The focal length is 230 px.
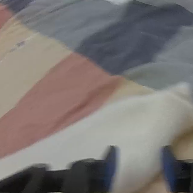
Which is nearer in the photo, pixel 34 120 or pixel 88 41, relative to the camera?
pixel 34 120

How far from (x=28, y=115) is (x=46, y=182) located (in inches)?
10.39

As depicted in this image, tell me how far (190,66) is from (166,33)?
8.1cm

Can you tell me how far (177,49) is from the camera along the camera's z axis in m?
0.274

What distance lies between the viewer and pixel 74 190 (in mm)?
71

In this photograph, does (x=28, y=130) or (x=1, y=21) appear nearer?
(x=28, y=130)

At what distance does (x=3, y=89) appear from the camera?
0.427 metres

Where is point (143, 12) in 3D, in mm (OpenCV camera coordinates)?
(76, -146, 365)

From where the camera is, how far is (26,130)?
31.1cm

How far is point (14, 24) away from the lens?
64.4 centimetres

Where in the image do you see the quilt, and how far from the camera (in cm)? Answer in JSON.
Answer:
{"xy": [62, 92], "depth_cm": 33.2}

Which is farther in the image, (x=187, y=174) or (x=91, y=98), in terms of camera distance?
(x=91, y=98)

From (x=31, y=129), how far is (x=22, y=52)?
0.257 metres

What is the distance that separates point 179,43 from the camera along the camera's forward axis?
0.279 m

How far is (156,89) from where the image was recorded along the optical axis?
0.252 m

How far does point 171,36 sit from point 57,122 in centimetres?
19.6

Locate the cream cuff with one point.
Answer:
(159, 116)

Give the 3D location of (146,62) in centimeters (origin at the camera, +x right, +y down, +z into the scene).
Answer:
(6.5, -4.5, 28.9)

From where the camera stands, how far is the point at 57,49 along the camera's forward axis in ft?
1.397
